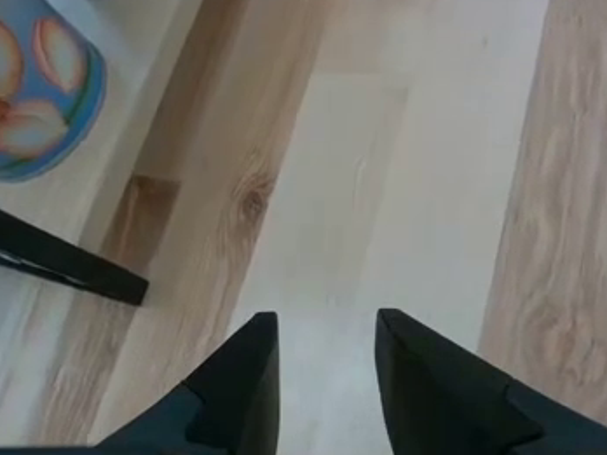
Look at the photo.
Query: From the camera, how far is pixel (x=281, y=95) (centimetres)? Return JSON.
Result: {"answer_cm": 24.3}
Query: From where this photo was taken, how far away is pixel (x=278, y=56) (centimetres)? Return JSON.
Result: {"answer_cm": 25.2}
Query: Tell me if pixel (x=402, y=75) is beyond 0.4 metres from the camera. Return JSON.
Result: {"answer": false}
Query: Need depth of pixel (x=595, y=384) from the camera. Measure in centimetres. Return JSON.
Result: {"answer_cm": 16.7}
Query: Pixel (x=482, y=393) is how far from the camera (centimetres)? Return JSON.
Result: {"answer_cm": 7.2}
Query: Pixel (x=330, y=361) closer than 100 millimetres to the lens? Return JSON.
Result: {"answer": false}
